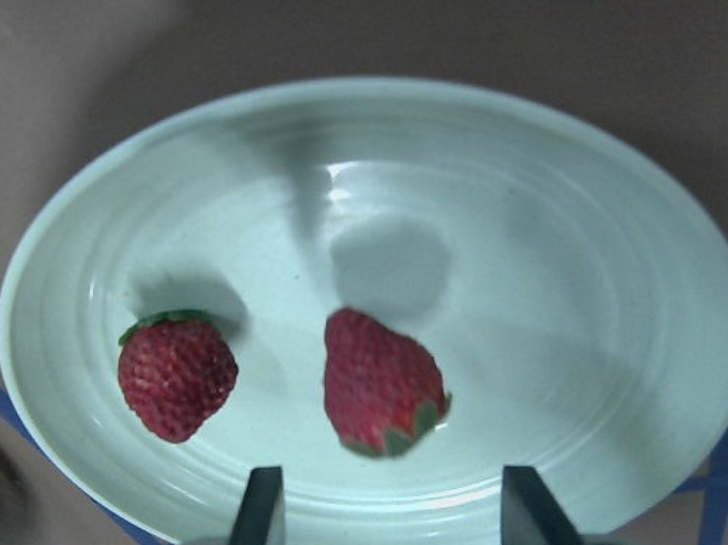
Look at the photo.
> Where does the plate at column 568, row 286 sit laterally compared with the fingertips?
Best guess: 4.5 centimetres right.
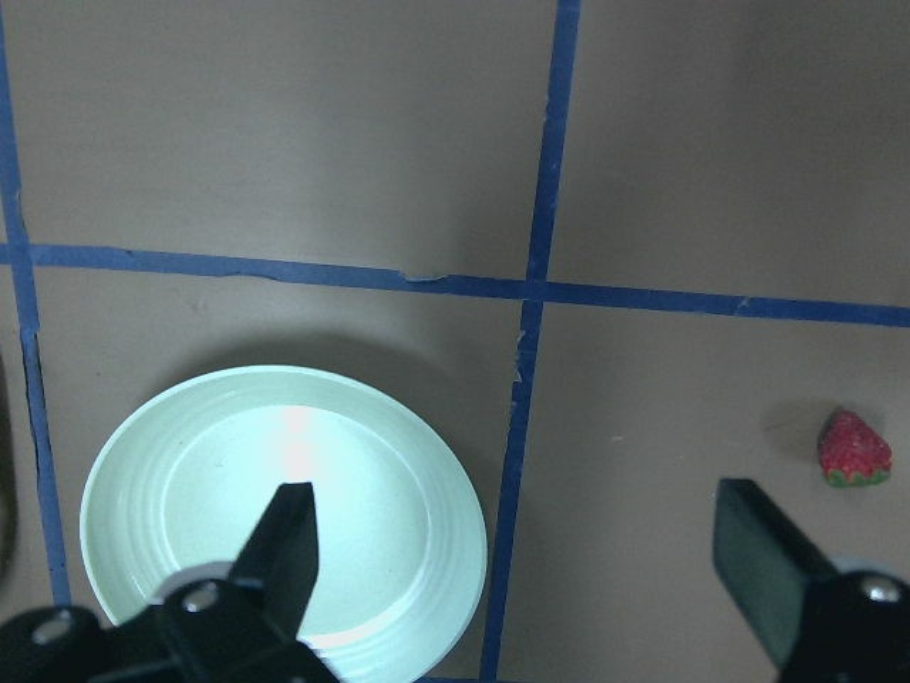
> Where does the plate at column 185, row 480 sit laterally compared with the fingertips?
Best guess: 15.5 centimetres left.
